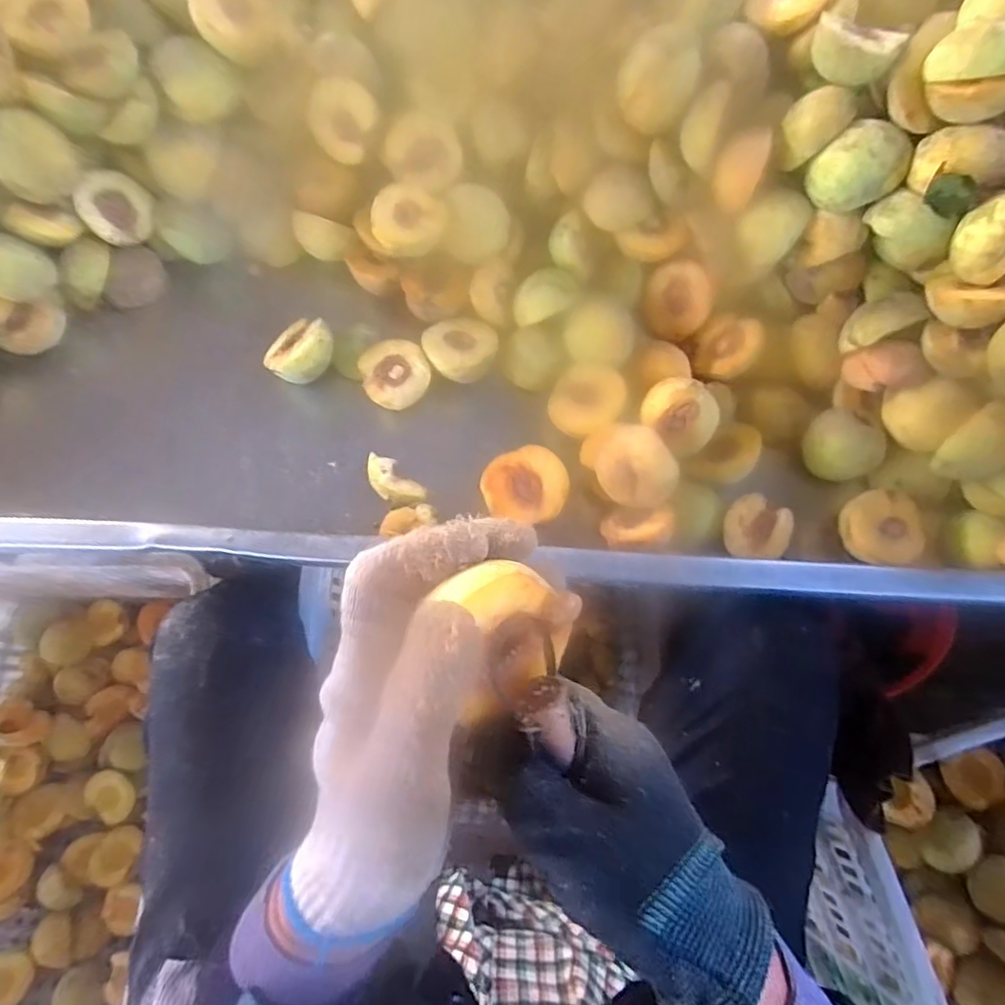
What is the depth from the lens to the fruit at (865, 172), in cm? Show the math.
Edges: (814, 205), (903, 131)
Real span across the view ≈ 8.3 cm
Apparent span = sqrt((903 - 814)^2 + (205 - 131)^2) = 116 px
Focal length ≈ 580 px
Distance from the camera = focal length * real span / apparent span = 580 * 8.3 / 116 = 41.5 cm
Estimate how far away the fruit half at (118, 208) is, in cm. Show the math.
Edges: (74, 208), (154, 208)
Real span across the view ≈ 7.1 cm
Apparent span = 154 - 74 = 80 px
Distance from the camera = focal length * real span / apparent span = 580 * 7.1 / 80 = 51.5 cm
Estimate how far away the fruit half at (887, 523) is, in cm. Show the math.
Edges: (837, 528), (925, 528)
Real span across the view ≈ 6.8 cm
Apparent span = 925 - 837 = 88 px
Distance from the camera = focal length * real span / apparent span = 580 * 6.8 / 88 = 44.8 cm
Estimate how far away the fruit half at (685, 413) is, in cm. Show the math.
Edges: (653, 385), (710, 440)
Real span across the view ≈ 6.1 cm
Apparent span = sqrt((710 - 653)^2 + (440 - 385)^2) = 79 px
Distance from the camera = focal length * real span / apparent span = 580 * 6.1 / 79 = 44.8 cm
